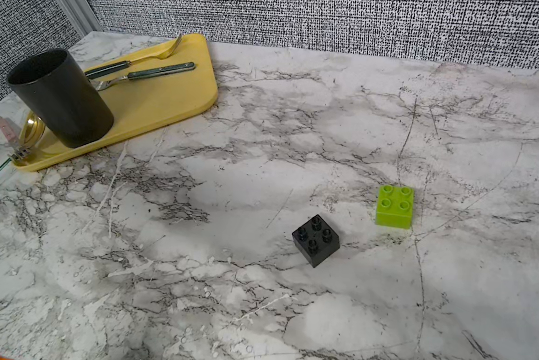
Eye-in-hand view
The lime brick at [395, 198] measures 3.2 centimetres across.
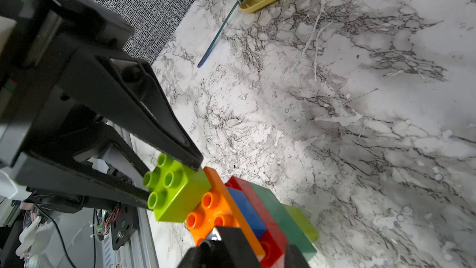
The lime square brick at [178, 186] measures 3.5 centimetres across.
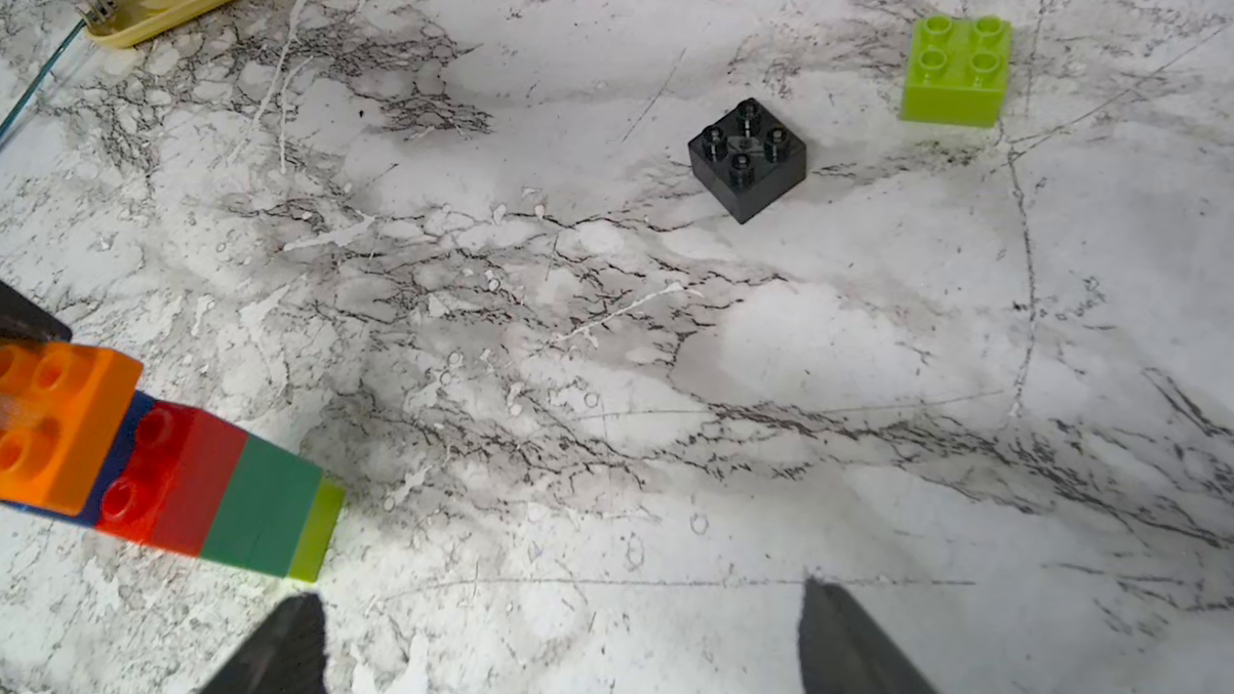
The black lego brick at [748, 156] measures 3.5 centimetres across.
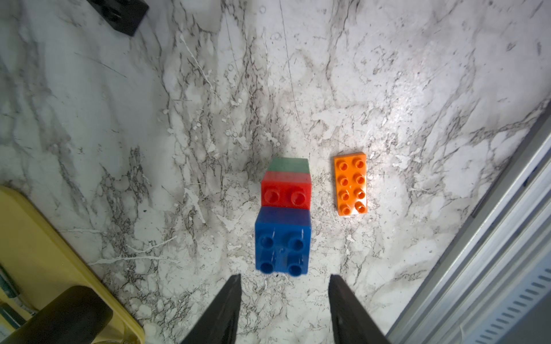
The orange brick at [351, 170] measures 3.1 centimetres across.
